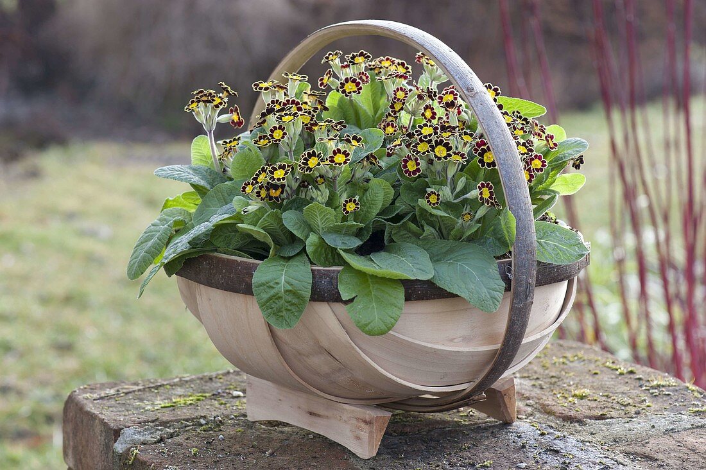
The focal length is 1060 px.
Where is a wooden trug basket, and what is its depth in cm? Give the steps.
Position in the image: (424, 330)
Endpoints: (251, 419), (527, 189)
Size in pixels = √((527 − 251)² + (419 − 189)²) = 359 px
Physical size ≈ 34.1 cm
Depth = focal length × physical size ÷ size in pixels = 1060 × 34.1 ÷ 359 = 100.7 cm
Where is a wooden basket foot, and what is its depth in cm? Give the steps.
Position in the image: (318, 415)
Endpoints: (246, 392), (381, 435)
Size in pixels = √((381 − 246)² + (435 − 392)²) = 142 px
Physical size ≈ 14.5 cm
Depth = focal length × physical size ÷ size in pixels = 1060 × 14.5 ÷ 142 = 108.2 cm
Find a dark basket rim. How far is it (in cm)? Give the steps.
Position in the image: (326, 278)
Endpoints: (176, 273), (574, 275)
Size in pixels = √((574 − 176)² + (275 − 273)²) = 398 px
Physical size ≈ 37.6 cm
Depth = focal length × physical size ÷ size in pixels = 1060 × 37.6 ÷ 398 = 100.1 cm
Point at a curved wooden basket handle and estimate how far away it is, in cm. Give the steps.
Position in the image: (504, 167)
Endpoints: (391, 22), (524, 336)
Size in pixels = √((524 − 391)² + (336 − 22)²) = 341 px
Physical size ≈ 31.2 cm
Depth = focal length × physical size ÷ size in pixels = 1060 × 31.2 ÷ 341 = 97.0 cm
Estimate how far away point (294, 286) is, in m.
0.95
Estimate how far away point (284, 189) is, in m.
1.01
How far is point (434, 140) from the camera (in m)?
0.98
